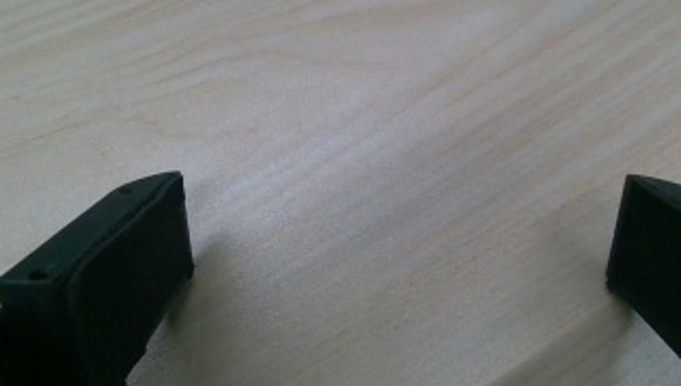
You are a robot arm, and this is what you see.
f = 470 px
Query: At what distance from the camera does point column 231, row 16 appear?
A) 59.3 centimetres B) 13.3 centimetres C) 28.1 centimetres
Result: B) 13.3 centimetres
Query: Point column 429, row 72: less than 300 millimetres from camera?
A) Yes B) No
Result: A) Yes
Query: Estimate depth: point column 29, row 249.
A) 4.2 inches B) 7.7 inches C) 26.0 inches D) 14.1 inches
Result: A) 4.2 inches
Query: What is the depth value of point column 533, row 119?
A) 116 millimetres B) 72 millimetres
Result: A) 116 millimetres
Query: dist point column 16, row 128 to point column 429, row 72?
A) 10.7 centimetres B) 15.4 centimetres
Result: A) 10.7 centimetres
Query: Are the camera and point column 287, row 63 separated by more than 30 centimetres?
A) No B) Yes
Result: A) No
